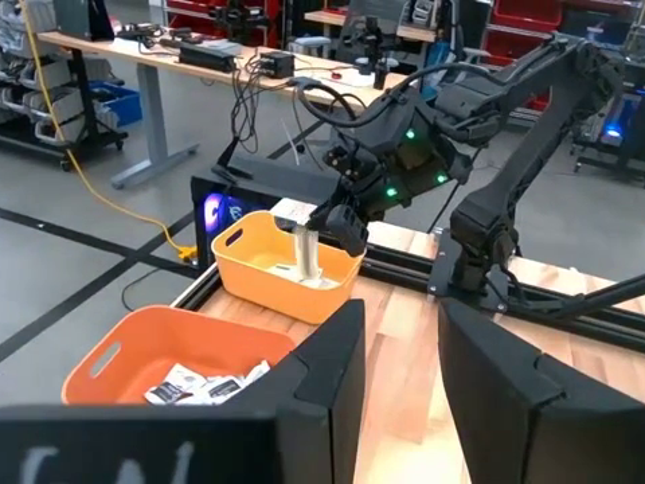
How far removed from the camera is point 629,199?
10.173 ft

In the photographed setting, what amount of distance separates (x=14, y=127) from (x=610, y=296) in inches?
130.92

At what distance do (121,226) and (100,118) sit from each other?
1000mm

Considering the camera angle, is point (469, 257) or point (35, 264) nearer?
point (469, 257)

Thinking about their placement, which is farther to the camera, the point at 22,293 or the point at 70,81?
the point at 70,81

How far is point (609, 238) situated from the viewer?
2.587 m

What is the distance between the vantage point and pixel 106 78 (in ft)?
10.119

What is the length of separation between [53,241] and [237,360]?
2016mm

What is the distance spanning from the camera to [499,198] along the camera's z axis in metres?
0.596

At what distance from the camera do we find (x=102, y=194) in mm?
2565

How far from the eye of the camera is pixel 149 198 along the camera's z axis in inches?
101.40

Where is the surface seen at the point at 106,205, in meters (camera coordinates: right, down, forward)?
(-1.160, -0.199, 2.472)

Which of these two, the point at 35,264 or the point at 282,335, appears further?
the point at 35,264

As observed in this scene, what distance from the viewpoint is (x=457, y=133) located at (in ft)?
1.467

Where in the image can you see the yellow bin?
(284,257)

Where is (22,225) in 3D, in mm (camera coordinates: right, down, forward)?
(-1453, -81, 2251)

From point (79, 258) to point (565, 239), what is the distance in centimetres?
262.1

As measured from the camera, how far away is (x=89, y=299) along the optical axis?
6.057ft
